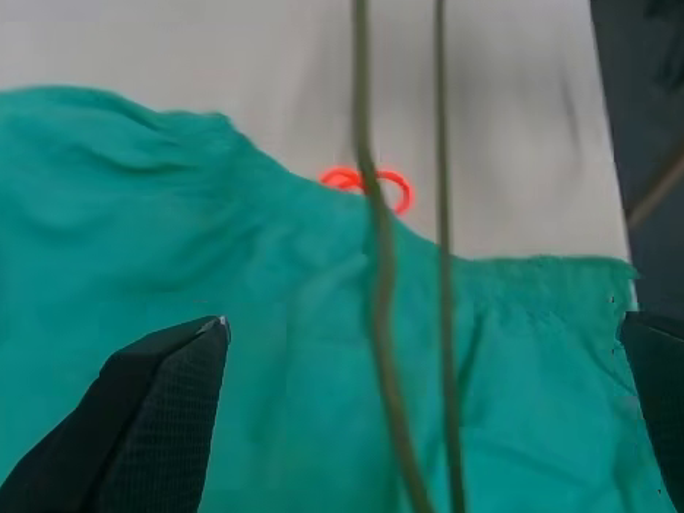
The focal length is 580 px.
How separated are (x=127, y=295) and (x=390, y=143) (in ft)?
0.550

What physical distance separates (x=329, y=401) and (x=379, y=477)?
0.030 m

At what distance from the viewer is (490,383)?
8.57 inches

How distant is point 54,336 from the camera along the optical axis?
0.648 ft

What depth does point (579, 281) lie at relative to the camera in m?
0.250

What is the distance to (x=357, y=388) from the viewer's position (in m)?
0.203

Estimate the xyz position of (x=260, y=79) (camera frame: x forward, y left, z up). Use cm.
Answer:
(32.1, 4.4, 9.6)

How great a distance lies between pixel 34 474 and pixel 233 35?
31.5 cm

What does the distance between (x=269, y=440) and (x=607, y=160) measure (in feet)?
0.989

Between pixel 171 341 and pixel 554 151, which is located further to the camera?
pixel 554 151

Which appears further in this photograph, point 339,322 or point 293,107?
point 293,107

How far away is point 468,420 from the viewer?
0.208m

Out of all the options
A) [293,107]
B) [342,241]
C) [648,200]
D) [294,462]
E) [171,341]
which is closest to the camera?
[171,341]

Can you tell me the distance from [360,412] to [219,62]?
21.3 cm

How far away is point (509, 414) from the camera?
0.698 feet

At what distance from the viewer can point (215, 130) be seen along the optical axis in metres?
0.254

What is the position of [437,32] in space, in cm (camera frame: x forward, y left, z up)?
(40.4, -6.7, 15.6)

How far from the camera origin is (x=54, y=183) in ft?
0.719

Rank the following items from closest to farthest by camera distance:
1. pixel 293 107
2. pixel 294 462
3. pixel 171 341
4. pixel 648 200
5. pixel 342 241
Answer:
1. pixel 171 341
2. pixel 294 462
3. pixel 342 241
4. pixel 293 107
5. pixel 648 200

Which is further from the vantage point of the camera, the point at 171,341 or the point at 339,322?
the point at 339,322

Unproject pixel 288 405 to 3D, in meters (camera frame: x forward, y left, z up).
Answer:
(0.194, 0.018, -0.050)

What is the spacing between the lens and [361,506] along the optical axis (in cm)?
18.1

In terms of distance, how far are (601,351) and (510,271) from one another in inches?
2.04
